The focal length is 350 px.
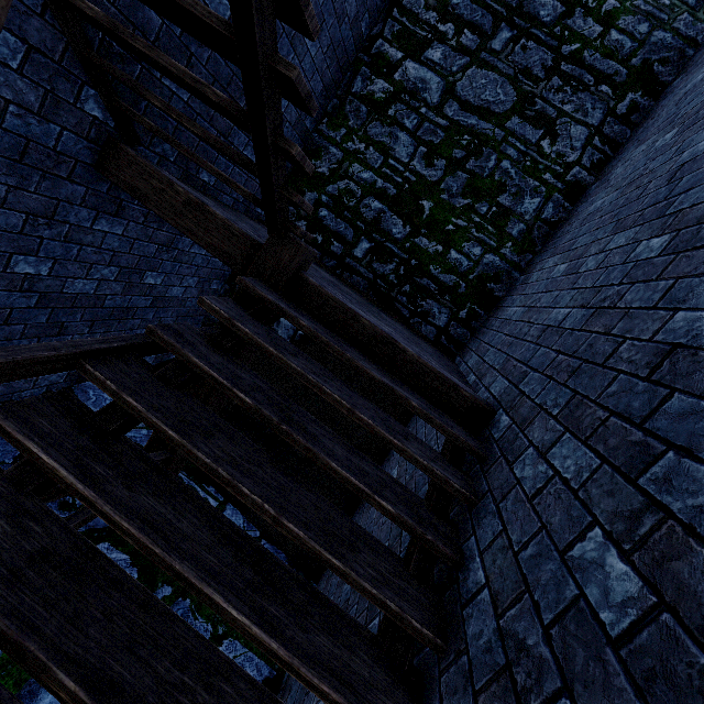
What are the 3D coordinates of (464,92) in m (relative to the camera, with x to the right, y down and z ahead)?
(1.68, -3.86, 5.24)

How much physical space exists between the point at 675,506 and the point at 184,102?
459 centimetres

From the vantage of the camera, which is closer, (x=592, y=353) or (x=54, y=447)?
(x=54, y=447)

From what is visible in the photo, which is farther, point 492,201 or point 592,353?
point 492,201

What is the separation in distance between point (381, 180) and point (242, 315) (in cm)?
421

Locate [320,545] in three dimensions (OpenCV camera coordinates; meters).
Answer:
(-0.14, 0.89, 1.62)

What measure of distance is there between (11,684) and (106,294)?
3432 mm

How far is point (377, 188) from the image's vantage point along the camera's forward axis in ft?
18.5

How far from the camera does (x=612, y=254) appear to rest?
275 centimetres

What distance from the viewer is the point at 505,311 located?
470cm

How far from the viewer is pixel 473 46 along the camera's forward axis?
16.9 feet

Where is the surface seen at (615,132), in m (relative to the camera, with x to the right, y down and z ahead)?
(3.71, -3.09, 4.96)

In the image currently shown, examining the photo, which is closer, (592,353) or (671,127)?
(592,353)

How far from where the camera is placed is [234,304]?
254cm

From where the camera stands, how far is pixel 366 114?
5527 mm

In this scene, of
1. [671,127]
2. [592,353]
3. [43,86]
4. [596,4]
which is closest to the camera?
[592,353]

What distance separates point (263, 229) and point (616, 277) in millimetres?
4277

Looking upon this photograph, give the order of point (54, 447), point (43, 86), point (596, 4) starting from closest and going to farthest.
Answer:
1. point (54, 447)
2. point (43, 86)
3. point (596, 4)

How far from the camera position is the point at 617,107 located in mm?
4922

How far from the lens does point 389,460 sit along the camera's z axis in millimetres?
5117

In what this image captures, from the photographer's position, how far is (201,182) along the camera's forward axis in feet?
14.1

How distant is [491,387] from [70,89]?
4.12 m

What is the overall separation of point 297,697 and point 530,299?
4221 millimetres
